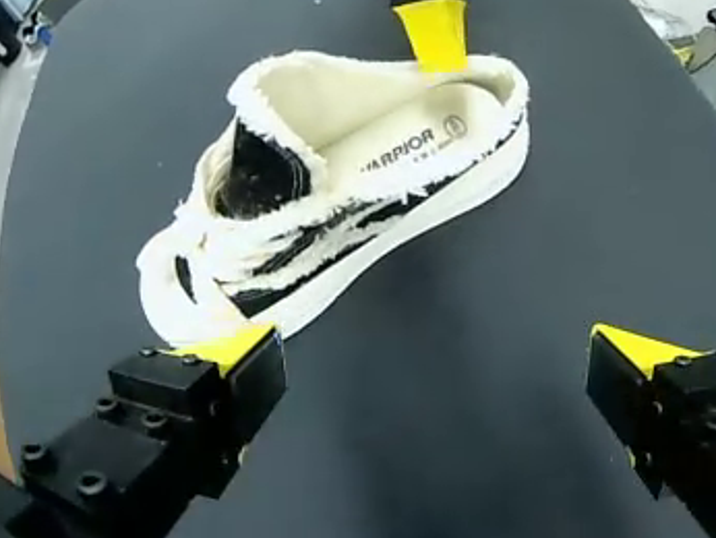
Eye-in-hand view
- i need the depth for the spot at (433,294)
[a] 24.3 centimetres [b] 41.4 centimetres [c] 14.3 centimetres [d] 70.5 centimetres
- [a]
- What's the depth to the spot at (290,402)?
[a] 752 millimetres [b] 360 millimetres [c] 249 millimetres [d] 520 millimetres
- [c]
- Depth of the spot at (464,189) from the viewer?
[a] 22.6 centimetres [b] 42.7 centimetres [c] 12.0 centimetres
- [a]
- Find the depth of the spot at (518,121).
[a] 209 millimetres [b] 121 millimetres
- [a]
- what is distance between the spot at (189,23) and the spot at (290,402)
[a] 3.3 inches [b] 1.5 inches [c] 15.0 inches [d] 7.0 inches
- [c]
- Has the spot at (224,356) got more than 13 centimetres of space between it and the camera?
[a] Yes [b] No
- [b]
